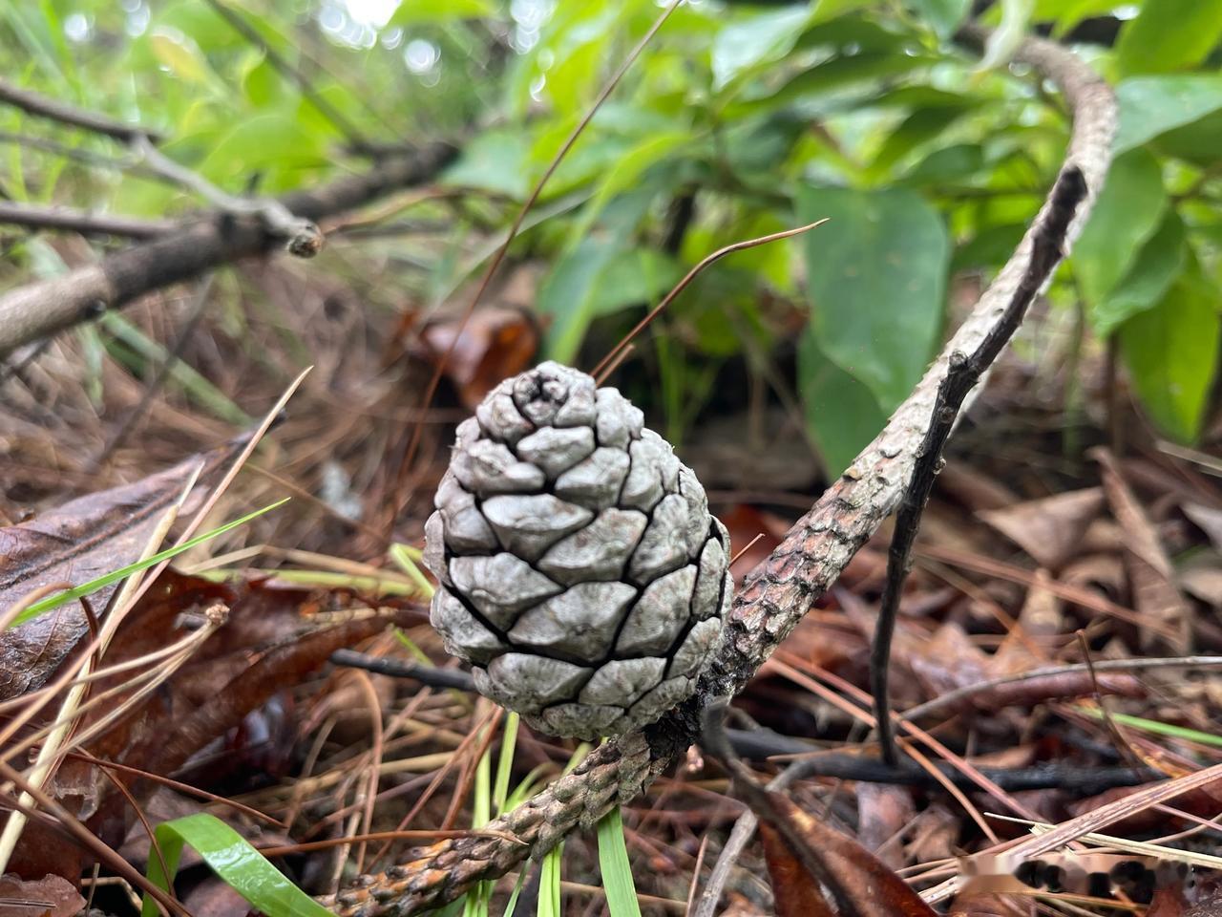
Prompt: How wide do my fingers need to spread to hold the branching twig at pixel (943, 424)? Report lengths in cm. Leave out the unit.
Response: 0.3

Prompt: Depth-wise, the dry brown leaf at pixel (1147, 564) or the branching twig at pixel (943, 424): which comes first?
Response: branching twig

Prompt: i need the depth for the green grass blade at pixel (135, 567)
Report lengths in cm. Leave out the unit.
Response: 13.4

Prompt: In three-dimensional space, how far apart are the green grass blade at pixel (135, 567) and the dry brown leaf at pixel (1147, 564)? Report lengths in cm. Leave out the unit.
Response: 22.0

